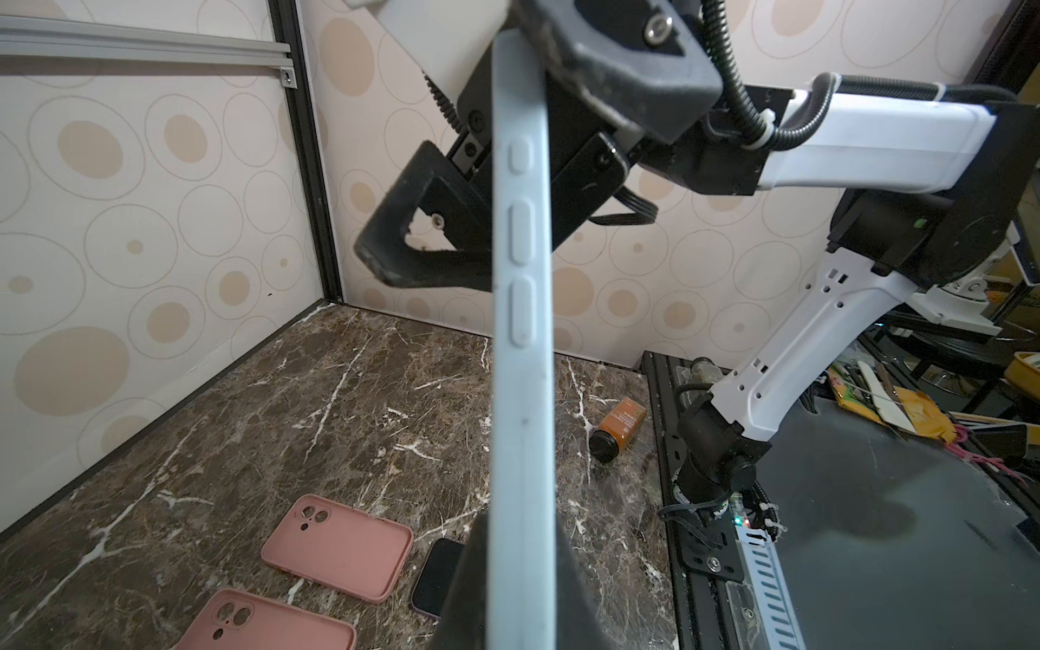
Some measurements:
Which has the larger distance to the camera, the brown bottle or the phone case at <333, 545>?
The brown bottle

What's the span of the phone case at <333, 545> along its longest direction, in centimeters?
Around 15.4 centimeters

